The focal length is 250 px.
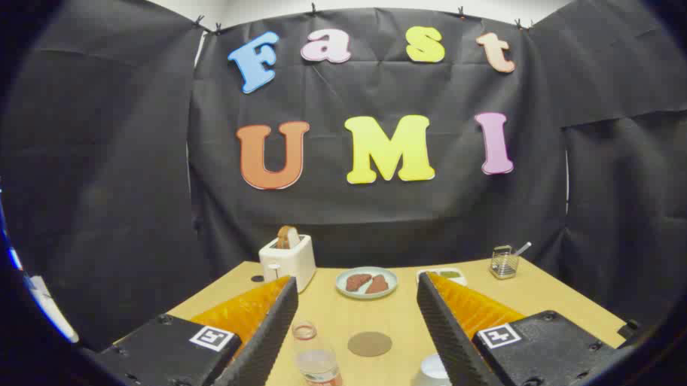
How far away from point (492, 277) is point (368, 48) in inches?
46.20

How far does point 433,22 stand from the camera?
2.909 feet

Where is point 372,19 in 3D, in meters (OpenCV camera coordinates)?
(0.130, -0.967, 0.912)

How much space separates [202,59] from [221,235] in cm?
104.0

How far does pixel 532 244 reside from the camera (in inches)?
35.31

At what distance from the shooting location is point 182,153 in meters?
0.939

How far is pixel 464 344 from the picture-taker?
6.6cm

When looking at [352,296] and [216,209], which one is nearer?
[352,296]

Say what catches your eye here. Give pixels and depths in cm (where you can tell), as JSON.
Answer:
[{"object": "wooden table", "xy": [544, 295], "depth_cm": 46.7}, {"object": "white cup", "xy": [432, 380]}, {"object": "white toaster", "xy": [288, 257], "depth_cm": 67.8}, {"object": "small white dish", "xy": [446, 272]}, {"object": "pale plate", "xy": [365, 281], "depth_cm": 74.7}, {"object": "wire holder", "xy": [505, 262]}]

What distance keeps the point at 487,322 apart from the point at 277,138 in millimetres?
1009

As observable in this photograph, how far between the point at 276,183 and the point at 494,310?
96.0 centimetres

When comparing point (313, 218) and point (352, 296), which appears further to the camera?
point (313, 218)

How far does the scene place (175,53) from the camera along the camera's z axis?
31.62 inches

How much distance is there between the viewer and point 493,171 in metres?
0.898

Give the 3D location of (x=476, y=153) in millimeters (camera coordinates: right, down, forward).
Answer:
(547, -186, 902)

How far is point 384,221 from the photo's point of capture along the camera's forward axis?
0.938m

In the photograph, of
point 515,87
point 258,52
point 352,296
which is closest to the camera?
point 352,296

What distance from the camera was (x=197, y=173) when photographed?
0.983m
